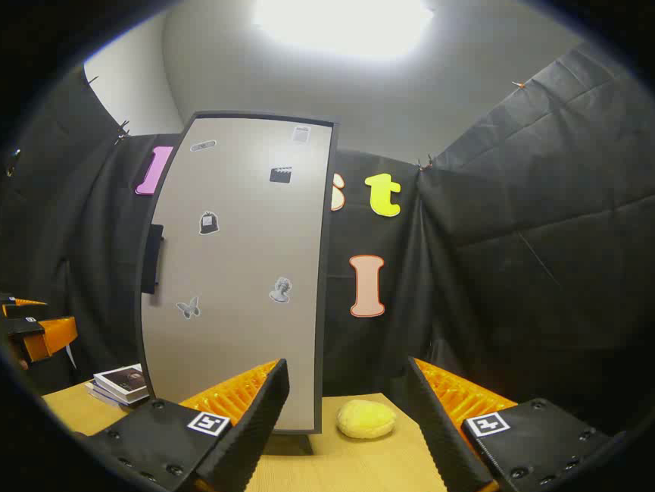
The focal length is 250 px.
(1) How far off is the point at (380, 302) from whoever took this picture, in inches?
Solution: 41.0 inches
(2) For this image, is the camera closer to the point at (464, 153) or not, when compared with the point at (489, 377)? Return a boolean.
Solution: false
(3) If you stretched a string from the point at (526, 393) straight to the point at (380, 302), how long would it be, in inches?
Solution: 29.9 inches
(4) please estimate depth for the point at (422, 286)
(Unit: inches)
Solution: 40.6 inches
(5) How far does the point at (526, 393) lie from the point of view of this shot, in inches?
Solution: 13.7 inches
